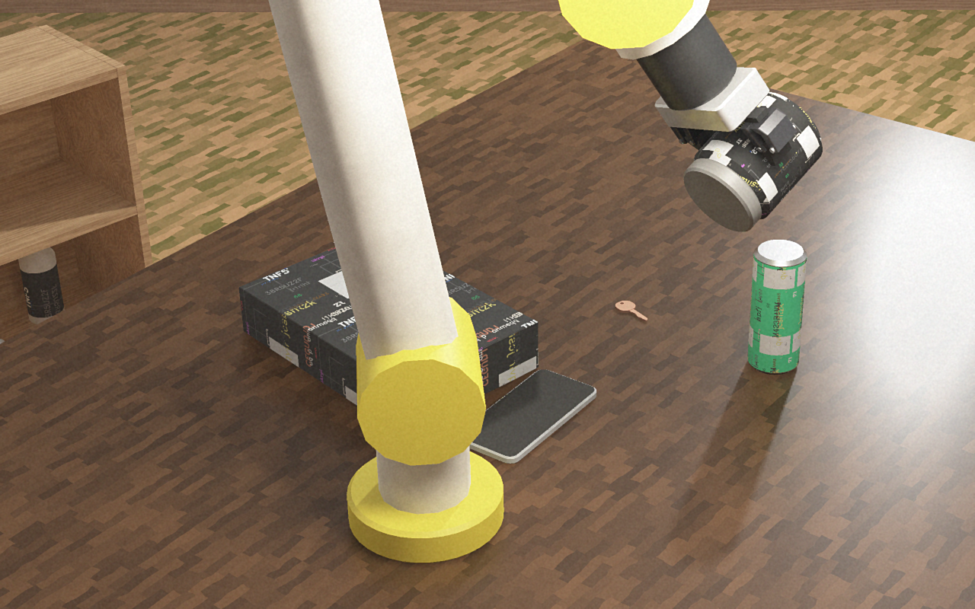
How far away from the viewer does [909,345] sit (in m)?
1.843

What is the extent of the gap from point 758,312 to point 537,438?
0.267 metres

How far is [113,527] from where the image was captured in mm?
1604

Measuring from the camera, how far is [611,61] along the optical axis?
8.322 ft

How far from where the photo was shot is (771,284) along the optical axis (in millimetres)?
1744

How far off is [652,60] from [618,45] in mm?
53

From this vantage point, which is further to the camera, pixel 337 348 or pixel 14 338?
pixel 14 338

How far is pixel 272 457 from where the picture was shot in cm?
169.5

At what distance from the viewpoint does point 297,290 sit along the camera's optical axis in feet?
6.112

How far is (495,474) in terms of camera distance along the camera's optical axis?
1.602 m

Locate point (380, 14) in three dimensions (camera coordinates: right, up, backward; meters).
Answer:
(-0.083, 0.225, -1.352)

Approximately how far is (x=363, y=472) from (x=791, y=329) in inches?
18.54

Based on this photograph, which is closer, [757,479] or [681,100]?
[681,100]

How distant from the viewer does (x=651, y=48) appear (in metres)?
1.349

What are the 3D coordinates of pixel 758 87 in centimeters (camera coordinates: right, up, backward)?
(21.5, 17.2, -138.3)

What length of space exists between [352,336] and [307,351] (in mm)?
59

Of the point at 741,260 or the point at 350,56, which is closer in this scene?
the point at 350,56
